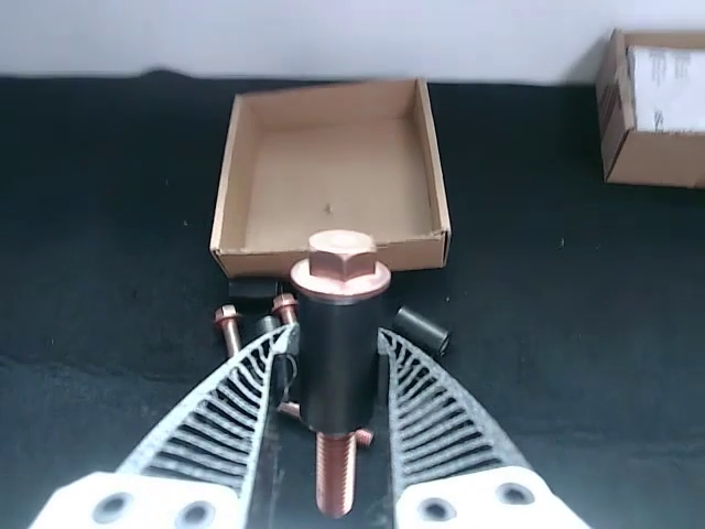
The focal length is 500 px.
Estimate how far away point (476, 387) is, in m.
0.307
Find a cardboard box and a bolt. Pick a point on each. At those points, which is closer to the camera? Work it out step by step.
Cardboard box: pixel (328, 157), depth ≈ 43.0 cm
Bolt: pixel (226, 314), depth ≈ 34.1 cm
Depths: 34.1 < 43.0
Closer to the camera: bolt
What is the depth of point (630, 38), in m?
0.383
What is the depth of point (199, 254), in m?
0.398
